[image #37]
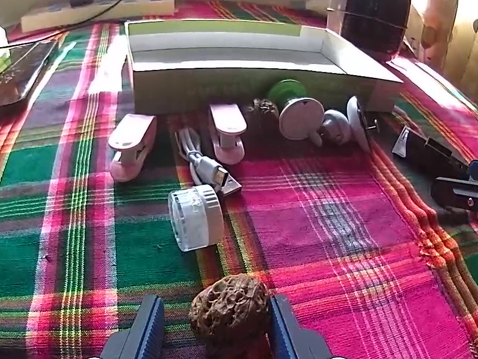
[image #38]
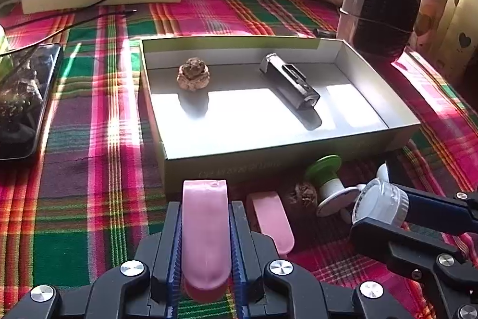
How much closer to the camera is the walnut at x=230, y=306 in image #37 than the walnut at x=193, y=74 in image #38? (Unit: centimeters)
14.0 centimetres.
